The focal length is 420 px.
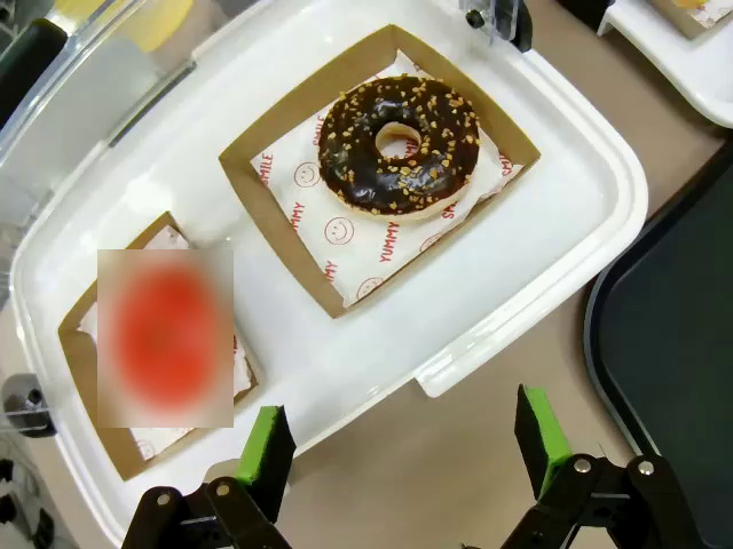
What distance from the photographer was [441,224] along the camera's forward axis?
0.779 feet

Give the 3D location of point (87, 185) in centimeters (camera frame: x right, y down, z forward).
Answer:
(-24.6, -8.4, 30.3)

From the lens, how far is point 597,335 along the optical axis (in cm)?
21.4

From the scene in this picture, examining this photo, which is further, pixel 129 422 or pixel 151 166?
pixel 151 166

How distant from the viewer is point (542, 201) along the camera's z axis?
0.751ft

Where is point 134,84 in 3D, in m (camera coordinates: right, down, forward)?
(-0.183, -0.155, 0.266)

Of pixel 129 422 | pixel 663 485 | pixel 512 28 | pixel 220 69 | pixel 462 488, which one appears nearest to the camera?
pixel 663 485

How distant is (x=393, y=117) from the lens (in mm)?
225

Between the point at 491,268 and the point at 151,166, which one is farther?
the point at 151,166

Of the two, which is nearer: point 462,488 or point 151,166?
point 462,488

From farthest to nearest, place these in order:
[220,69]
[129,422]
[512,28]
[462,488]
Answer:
[220,69], [129,422], [462,488], [512,28]

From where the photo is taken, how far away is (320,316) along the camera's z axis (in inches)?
9.85

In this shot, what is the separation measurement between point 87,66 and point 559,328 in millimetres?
366

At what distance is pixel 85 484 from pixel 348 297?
10.35 inches

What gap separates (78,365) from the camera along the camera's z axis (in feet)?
0.853

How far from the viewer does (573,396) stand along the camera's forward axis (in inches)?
8.45

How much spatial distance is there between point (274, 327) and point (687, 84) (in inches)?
12.79

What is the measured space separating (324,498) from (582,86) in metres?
0.322

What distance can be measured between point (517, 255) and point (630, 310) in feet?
0.262

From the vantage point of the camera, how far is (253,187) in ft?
0.834

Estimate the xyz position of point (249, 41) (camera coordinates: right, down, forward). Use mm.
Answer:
(-95, -193, 287)

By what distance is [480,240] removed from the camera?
236 millimetres

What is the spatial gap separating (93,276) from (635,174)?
0.402 m
